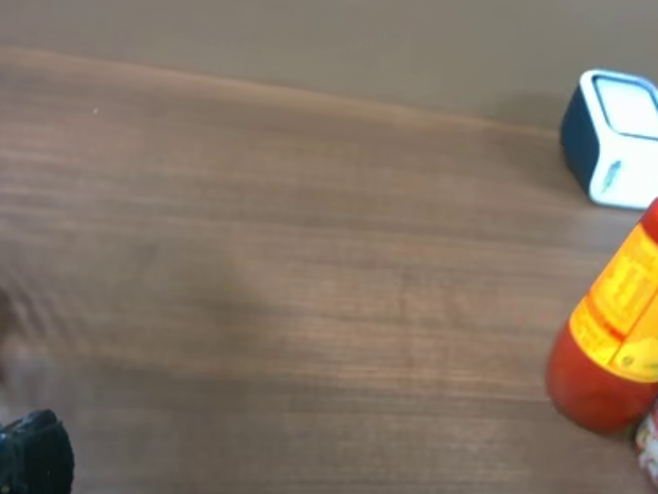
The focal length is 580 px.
<question>Taking depth into account, what's the distance between pixel x=428, y=429 and pixel x=153, y=335? Report lengths in m. Digits only.</question>
<answer>0.160</answer>
<question>Is pixel x=443, y=402 in excess of 0.2 m from the lens? (yes/no)</question>
<answer>Yes</answer>
<question>0.9 m: is pixel x=25, y=41 farther than that from the camera? (yes/no)</question>
<answer>No</answer>
<question>distance from camera to pixel x=428, y=429? Report lengths in m. Digits only.</question>
<answer>0.304</answer>
